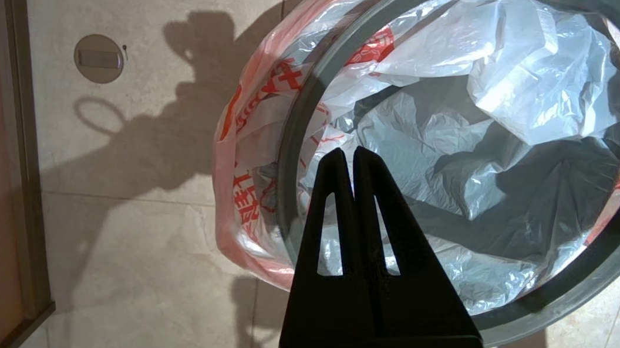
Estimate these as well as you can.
<question>If I'm looking through this camera, how far away is the spot at pixel (9,96)?</question>
<answer>46.0 cm.</answer>
<question>How far is the spot at pixel (127,300) from where the picture was taken?</question>
<answer>About 57.6 cm from the camera.</answer>
<question>What's the distance to the spot at pixel (20,269) from the camera position?</question>
<answer>Depth: 51.1 cm.</answer>
<question>how far away is the spot at pixel (183,272) from the camera in this shot</question>
<answer>The depth is 56.8 cm.</answer>
<question>Say how far the spot at pixel (247,311) is from the spot at pixel (78,217).</question>
<answer>That's roughly 28.4 cm.</answer>
<question>Depth of the spot at pixel (592,314) from the viewer?</question>
<answer>Somewhere near 61.7 cm.</answer>
